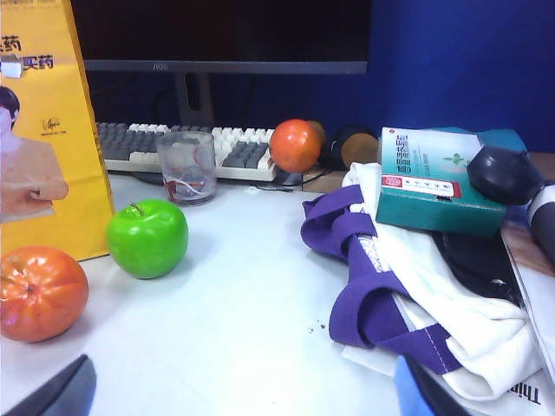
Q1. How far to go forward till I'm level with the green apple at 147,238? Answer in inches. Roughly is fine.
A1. Counting only the direction the gripper points, the green apple at 147,238 is ahead of the jaw tips by 9 inches.

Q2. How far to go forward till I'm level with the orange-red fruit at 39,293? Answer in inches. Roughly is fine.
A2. Counting only the direction the gripper points, the orange-red fruit at 39,293 is ahead of the jaw tips by 6 inches.

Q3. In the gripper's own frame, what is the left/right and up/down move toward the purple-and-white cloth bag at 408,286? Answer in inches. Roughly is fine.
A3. In gripper coordinates, pointing the fingers straight at the purple-and-white cloth bag at 408,286 calls for a shift of 4 inches to the right and 5 inches down.

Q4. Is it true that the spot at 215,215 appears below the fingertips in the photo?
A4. No.

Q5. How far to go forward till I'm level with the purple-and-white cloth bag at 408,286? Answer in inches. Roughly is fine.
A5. Counting only the direction the gripper points, the purple-and-white cloth bag at 408,286 is ahead of the jaw tips by 7 inches.

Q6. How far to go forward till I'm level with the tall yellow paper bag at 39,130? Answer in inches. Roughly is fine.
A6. Counting only the direction the gripper points, the tall yellow paper bag at 39,130 is ahead of the jaw tips by 12 inches.

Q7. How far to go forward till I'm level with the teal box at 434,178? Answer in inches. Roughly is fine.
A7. Counting only the direction the gripper points, the teal box at 434,178 is ahead of the jaw tips by 11 inches.

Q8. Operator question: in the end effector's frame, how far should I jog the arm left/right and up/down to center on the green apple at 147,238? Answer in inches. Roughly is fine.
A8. To line the gripper up with the green apple at 147,238 in its own frame, it should move 5 inches to the left and 6 inches down.

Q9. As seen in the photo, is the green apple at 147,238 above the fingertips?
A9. Yes.

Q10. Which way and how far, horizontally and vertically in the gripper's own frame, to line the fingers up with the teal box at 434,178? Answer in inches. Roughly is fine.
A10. The in-plane displacement from the gripper axis to the teal box at 434,178 amounts to 6 inches to the right and 4 inches down.

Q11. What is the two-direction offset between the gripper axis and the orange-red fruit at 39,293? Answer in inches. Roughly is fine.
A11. The in-plane displacement from the gripper axis to the orange-red fruit at 39,293 amounts to 7 inches to the left and 5 inches down.

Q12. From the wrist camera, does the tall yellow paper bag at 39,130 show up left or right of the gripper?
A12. Horizontally, the tall yellow paper bag at 39,130 is offset from the gripper to the left.

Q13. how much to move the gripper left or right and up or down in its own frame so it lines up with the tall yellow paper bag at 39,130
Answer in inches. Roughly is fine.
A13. The in-plane displacement from the gripper axis to the tall yellow paper bag at 39,130 amounts to 9 inches to the left and 2 inches down.

